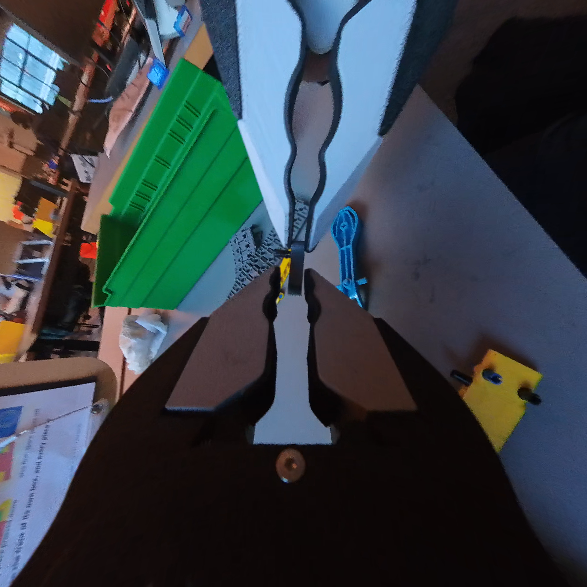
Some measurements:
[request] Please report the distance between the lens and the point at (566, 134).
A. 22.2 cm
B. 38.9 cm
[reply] A
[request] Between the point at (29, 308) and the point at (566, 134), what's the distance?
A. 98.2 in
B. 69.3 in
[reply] A
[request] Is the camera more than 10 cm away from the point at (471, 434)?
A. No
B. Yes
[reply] A
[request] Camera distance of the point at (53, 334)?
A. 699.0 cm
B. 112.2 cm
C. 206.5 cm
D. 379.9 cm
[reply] C
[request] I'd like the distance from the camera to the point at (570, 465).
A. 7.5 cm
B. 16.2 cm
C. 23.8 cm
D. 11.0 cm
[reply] D
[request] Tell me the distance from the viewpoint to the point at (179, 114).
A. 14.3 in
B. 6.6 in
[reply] A
